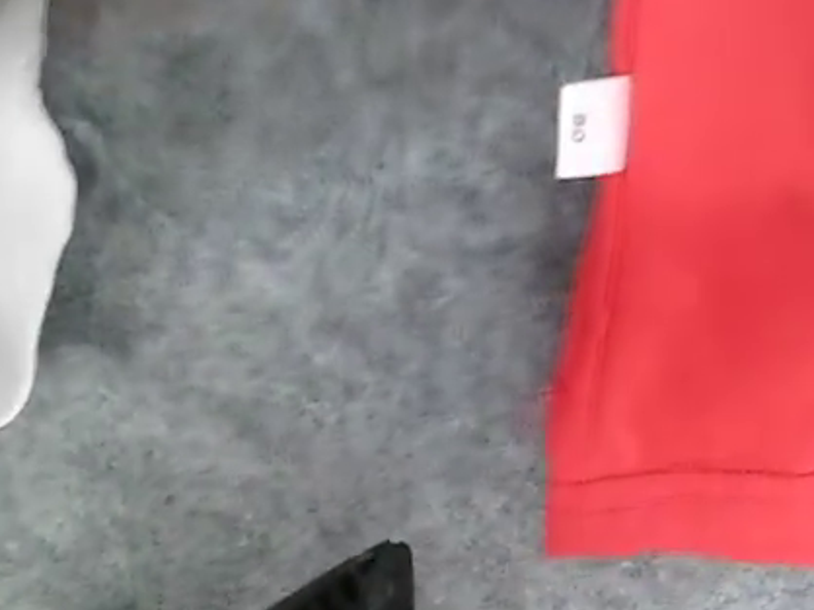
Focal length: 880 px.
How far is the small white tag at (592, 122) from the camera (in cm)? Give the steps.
Real size ≈ 1.5 cm
Opposite edges: (592, 80), (592, 176)
Size in the image = 176 − 80 = 96 px
Distance = focal length × real size ÷ size in the image = 880 × 1.5 ÷ 96 = 13.8 cm
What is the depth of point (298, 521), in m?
0.20
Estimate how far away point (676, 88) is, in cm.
14.6
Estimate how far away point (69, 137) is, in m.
0.16
